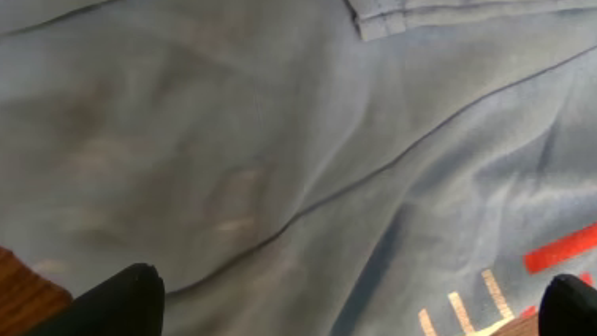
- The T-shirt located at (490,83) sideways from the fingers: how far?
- Estimate: 0.047 m to the right.
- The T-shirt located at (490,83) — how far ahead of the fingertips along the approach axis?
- Roughly 0.094 m ahead of the tips.
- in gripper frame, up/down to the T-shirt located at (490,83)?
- About 0.002 m up.
